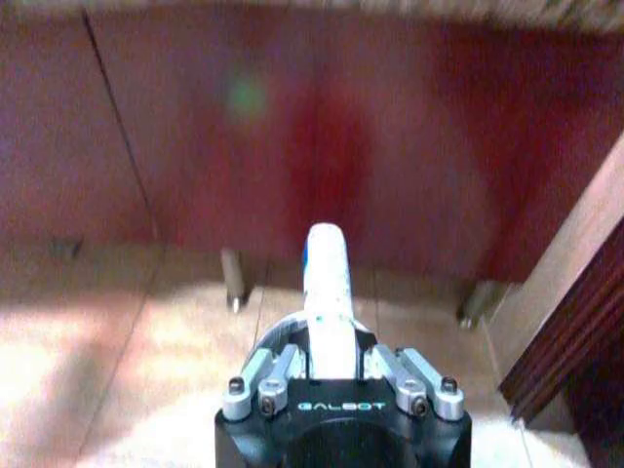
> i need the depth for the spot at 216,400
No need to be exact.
Roughly 68 centimeters
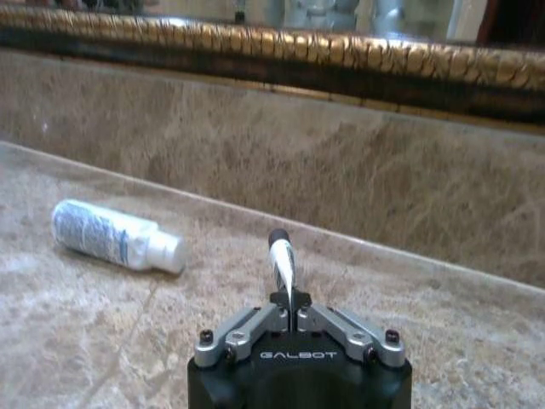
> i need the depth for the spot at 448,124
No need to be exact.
Roughly 29 centimeters
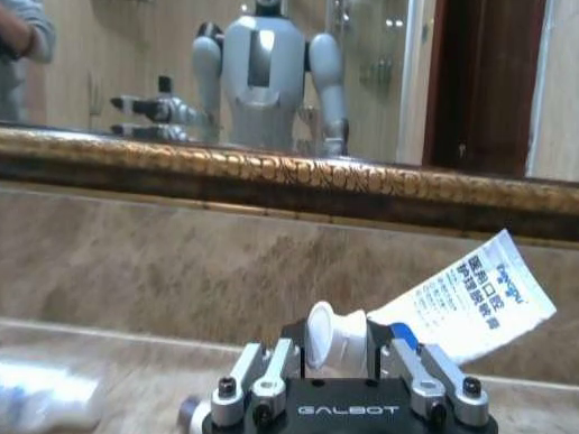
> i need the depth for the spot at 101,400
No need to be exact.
Roughly 32 centimeters
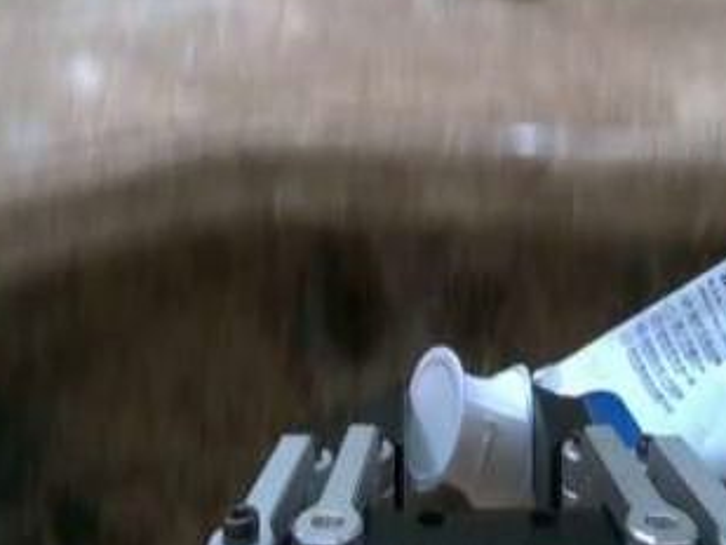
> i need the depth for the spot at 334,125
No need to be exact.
Roughly 32 centimeters
